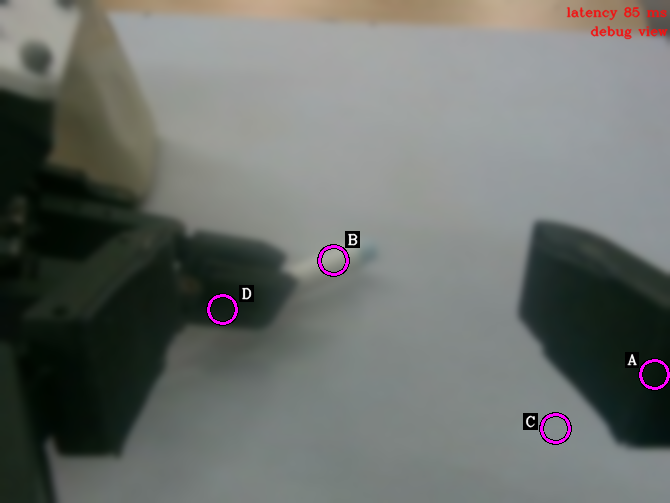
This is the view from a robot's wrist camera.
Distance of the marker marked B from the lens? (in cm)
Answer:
19 centimetres from the camera.
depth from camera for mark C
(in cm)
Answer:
Maybe 17 centimetres.
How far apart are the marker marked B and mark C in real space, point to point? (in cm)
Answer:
About 10 centimetres, straight-line.
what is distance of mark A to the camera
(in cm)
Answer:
7 centimetres.
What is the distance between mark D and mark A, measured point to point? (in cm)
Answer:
Just about 13 centimetres.
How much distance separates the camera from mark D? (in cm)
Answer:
It's roughly 17 centimetres from the lens.
